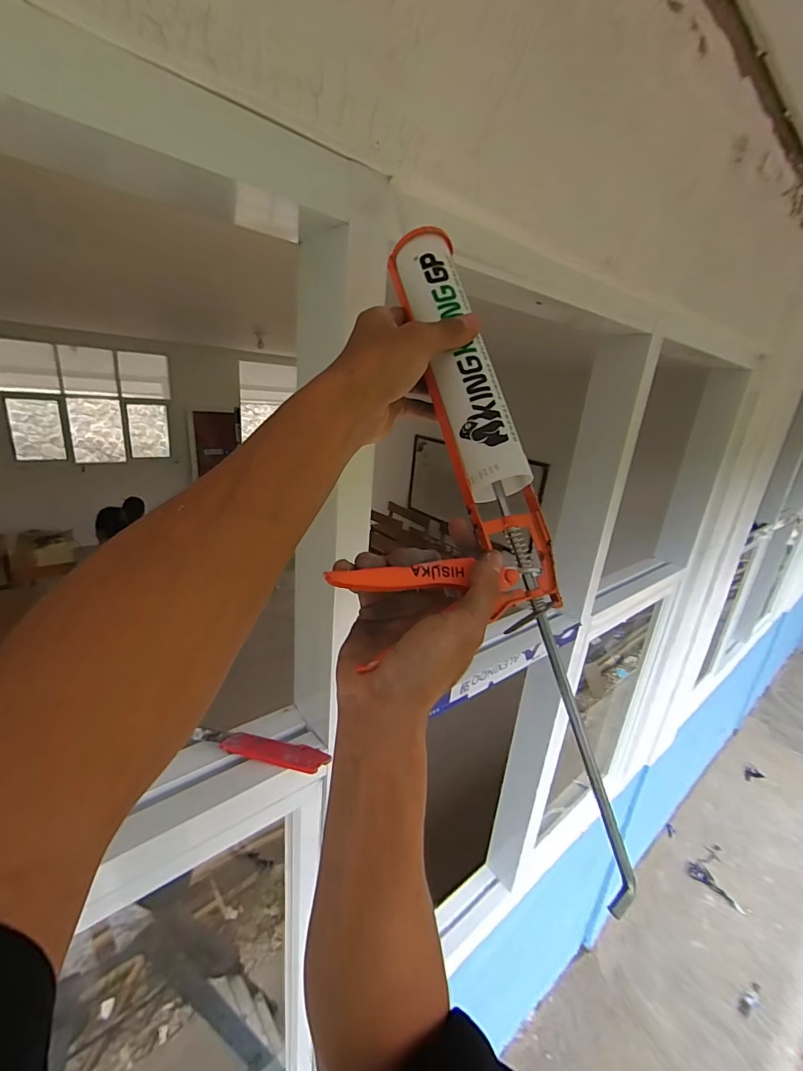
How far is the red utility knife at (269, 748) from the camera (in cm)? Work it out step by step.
Edges: (193, 735), (327, 764)
Real size parallel to the image plane ≈ 17.5 cm
Apparent size = √((327 − 193)² + (764 − 735)²) = 137 px
Focal length ≈ 430 px
Distance from the camera = focal length × real size ÷ apparent size = 430 × 17.5 ÷ 137 = 54.9 cm
